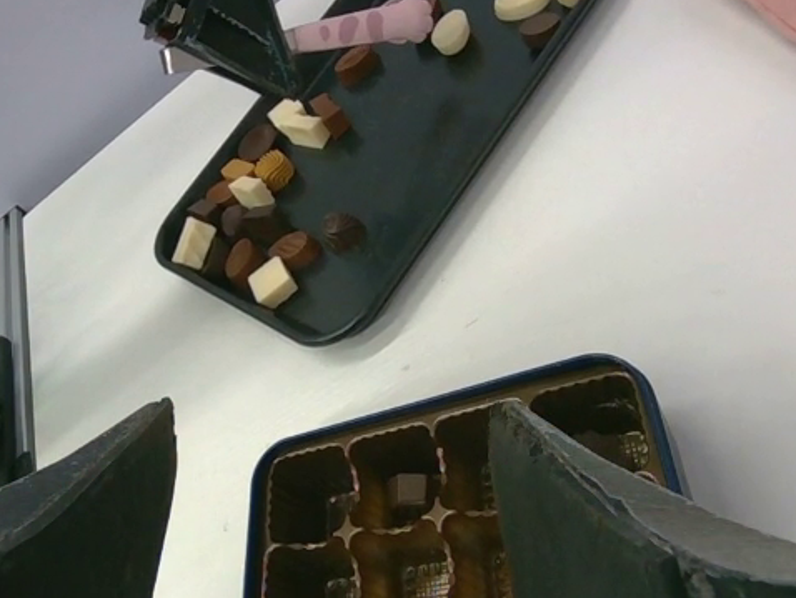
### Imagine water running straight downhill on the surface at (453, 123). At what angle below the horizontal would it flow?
1°

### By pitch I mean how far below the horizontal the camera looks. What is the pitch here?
46°

